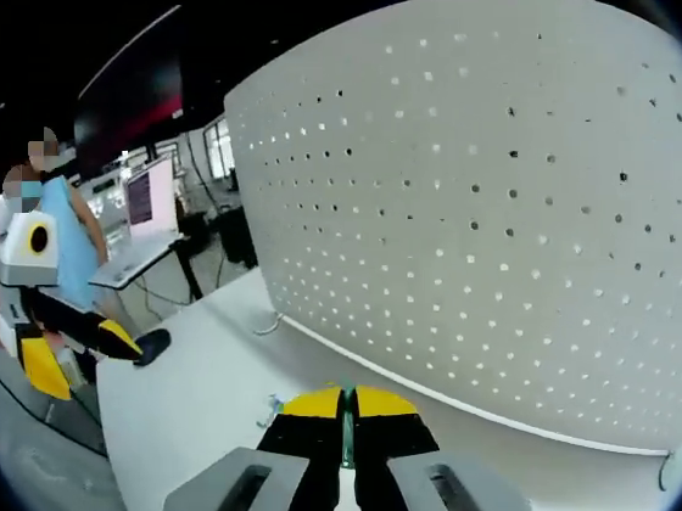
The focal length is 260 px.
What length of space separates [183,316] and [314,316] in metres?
0.330

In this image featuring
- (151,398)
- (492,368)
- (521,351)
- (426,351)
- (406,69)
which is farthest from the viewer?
(151,398)

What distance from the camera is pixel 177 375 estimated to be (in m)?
0.318

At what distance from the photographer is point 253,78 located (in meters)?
0.239

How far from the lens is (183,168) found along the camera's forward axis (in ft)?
13.378

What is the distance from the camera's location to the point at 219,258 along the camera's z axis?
10.255 ft

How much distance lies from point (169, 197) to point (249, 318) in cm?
45.2

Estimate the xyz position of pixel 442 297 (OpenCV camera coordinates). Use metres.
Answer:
(0.084, 0.034, 0.200)

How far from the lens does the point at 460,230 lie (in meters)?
0.167

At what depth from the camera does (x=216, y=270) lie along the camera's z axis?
2.802 m

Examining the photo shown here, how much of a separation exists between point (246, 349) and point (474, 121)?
1.333ft

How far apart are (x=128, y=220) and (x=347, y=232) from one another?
917mm

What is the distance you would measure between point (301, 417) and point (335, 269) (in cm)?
20.9

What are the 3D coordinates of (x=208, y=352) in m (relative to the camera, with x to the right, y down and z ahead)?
(-0.221, 0.158, 0.367)

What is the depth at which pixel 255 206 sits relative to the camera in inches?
13.53

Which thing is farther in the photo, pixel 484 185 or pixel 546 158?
pixel 484 185

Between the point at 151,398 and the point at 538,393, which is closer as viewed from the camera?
the point at 538,393

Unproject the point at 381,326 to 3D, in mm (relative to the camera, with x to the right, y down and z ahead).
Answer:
(44, 76, 266)

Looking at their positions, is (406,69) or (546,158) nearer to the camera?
(546,158)

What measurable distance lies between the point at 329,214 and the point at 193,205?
501.2 cm

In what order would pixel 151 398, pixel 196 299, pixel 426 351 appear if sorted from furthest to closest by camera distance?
pixel 196 299 > pixel 151 398 > pixel 426 351

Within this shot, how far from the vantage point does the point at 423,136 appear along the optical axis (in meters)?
0.157

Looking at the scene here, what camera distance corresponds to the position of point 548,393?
150 millimetres
